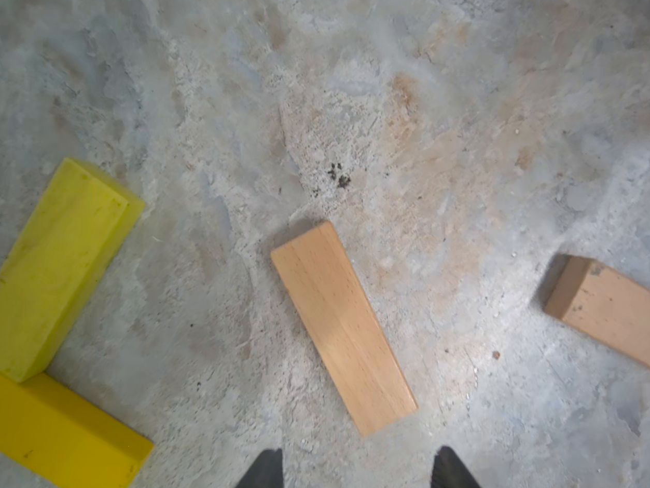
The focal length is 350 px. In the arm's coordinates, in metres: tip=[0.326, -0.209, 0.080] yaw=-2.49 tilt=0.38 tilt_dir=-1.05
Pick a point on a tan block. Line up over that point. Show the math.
Tan block: at (343, 329)
Where the gripper would land: (352, 376)
Offset right in the image: about -0.004 m
Offset up in the image: about 0.019 m
Image right, in the arm's axes = (cos(yaw), sin(yaw)) = (cos(-2.49), sin(-2.49)) = (-0.795, -0.606)
Image up, in the arm's axes = (-sin(yaw), cos(yaw)) = (0.606, -0.795)
Move = offset right * image right + offset up * image up = -0.004 * (-0.795, -0.606) + 0.019 * (0.606, -0.795) = (0.015, -0.013) m
Target = tip + move = (0.326, -0.209) + (0.015, -0.013) = (0.341, -0.222) m
Distance to move = sqrt(0.015^2 + (-0.013)^2) = 0.01985 m
Lined up before the move (within 0.02 m)? 0.01985 < 0.02, so yes
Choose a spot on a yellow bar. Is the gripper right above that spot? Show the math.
Yellow bar: at (46, 269)
Where the gripper would land: (352, 376)
Offset right in the image: about -0.120 m
Offset up in the image: about 0.044 m
Image right, in the arm's axes = (cos(yaw), sin(yaw)) = (cos(-2.49), sin(-2.49)) = (-0.795, -0.606)
Image up, in the arm's axes = (-sin(yaw), cos(yaw)) = (0.606, -0.795)
Move = offset right * image right + offset up * image up = -0.120 * (-0.795, -0.606) + 0.044 * (0.606, -0.795) = (0.122, 0.038) m
Target = tip + move = (0.326, -0.209) + (0.122, 0.038) = (0.448, -0.171) m
Distance to move = sqrt(0.122^2 + 0.038^2) = 0.128 m
Lined up (within 0.02 m)? 0.128 >= 0.02, so no
